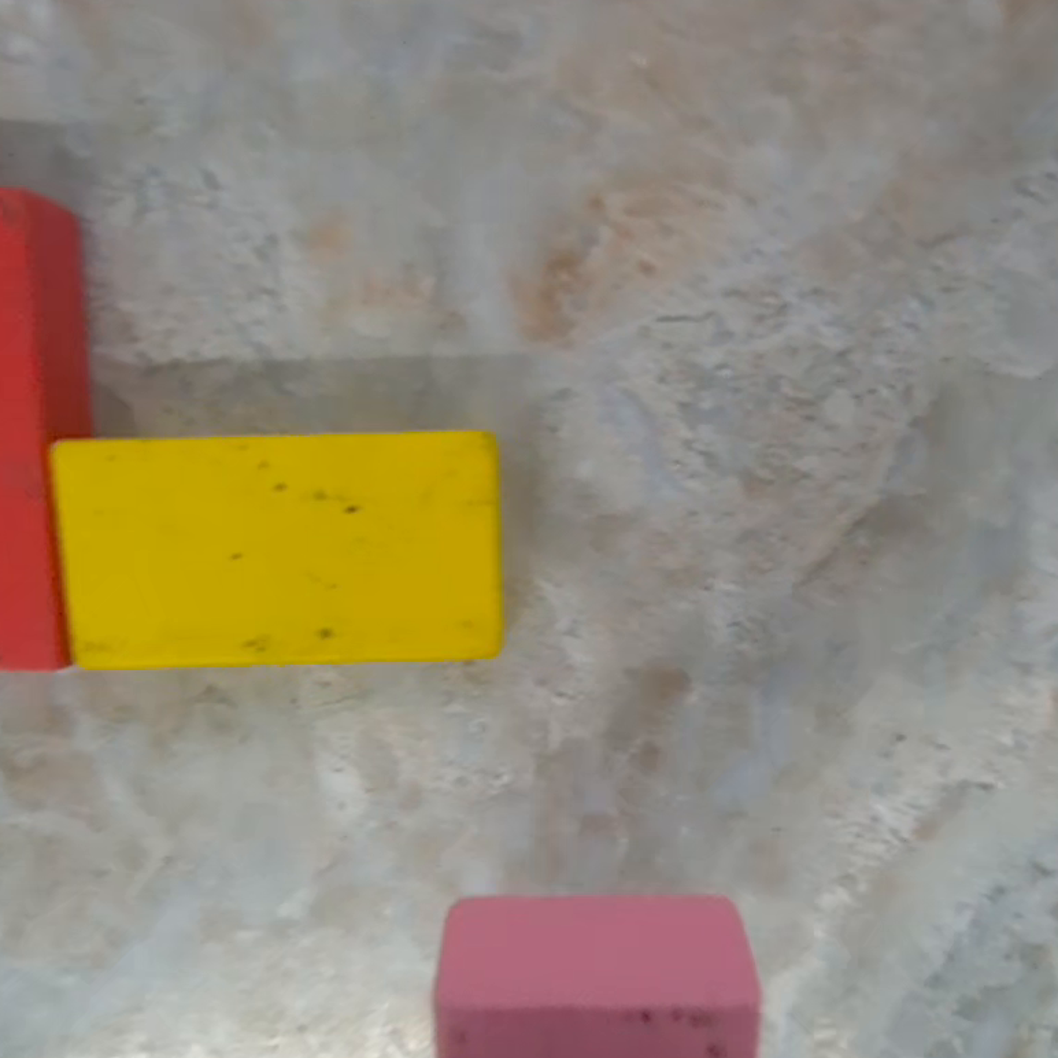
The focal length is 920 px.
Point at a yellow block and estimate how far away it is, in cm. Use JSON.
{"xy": [299, 544], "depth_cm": 13.0}
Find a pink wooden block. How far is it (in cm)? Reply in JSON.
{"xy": [592, 997], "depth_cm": 7.8}
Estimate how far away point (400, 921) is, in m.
0.156
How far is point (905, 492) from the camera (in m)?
0.147
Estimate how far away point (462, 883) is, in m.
0.155
